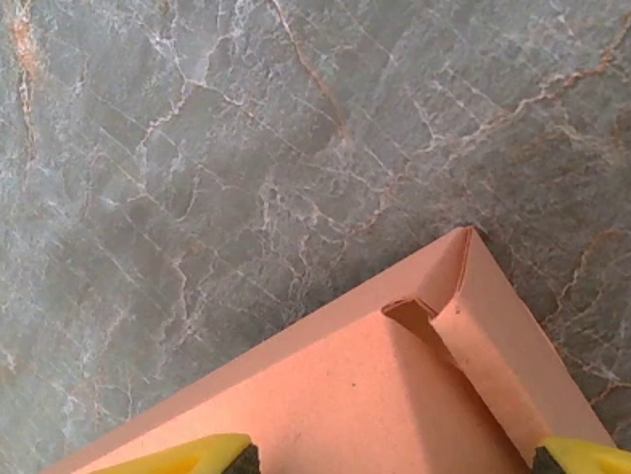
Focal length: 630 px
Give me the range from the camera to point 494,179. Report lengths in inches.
The camera sees point 494,179 at a depth of 4.5 in.

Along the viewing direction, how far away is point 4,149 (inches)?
Relative to the camera, point 4,149 sits at a depth of 8.3 in.

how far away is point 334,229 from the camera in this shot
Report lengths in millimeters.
The z-distance from the camera to point 334,229 is 144 mm.

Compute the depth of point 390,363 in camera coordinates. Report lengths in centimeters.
The distance between the lens and point 390,363 is 8.7 cm.

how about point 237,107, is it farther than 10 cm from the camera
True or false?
True.

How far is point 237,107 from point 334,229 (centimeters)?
Going straight from point 237,107 to point 334,229 covers 3.5 cm.

